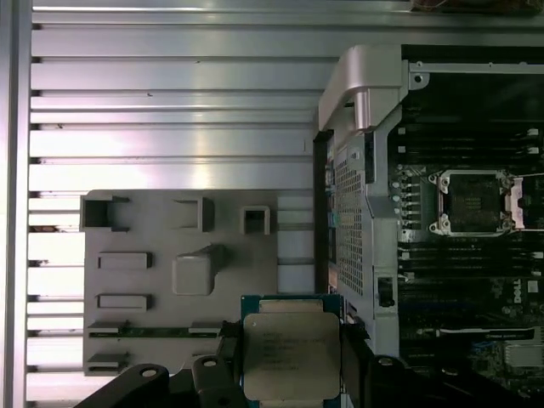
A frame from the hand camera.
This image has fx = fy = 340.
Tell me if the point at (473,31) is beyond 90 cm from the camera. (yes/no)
no

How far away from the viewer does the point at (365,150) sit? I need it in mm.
The point at (365,150) sits about 242 mm away.

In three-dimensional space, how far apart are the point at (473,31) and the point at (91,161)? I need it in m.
I'd say 0.485 m.

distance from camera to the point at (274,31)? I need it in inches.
Estimated at 15.7 in.

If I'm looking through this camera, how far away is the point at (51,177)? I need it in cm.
38.6 cm from the camera.

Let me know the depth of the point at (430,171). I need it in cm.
It's roughly 37.9 cm from the lens.

